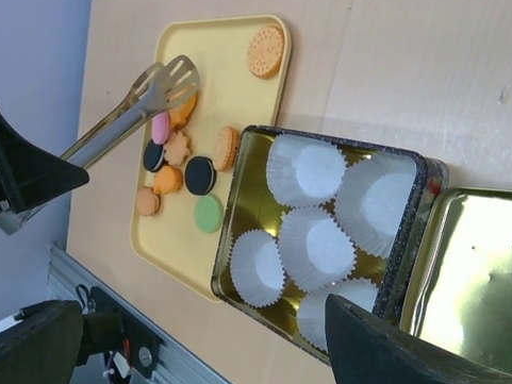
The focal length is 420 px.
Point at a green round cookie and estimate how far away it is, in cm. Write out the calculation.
Pixel: (209, 212)
Endpoints: (208, 195), (208, 233)
Apparent span = 233 - 195 = 38 px
Real span: about 4.4 cm
Depth = focal length * real span / apparent span = 420 * 4.4 / 38 = 48.6 cm
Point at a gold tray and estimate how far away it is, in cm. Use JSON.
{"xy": [481, 294], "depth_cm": 29.4}
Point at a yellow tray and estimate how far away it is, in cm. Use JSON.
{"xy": [234, 99], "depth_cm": 45.6}
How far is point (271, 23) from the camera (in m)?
0.411
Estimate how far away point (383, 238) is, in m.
0.315
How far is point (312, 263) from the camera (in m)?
0.364
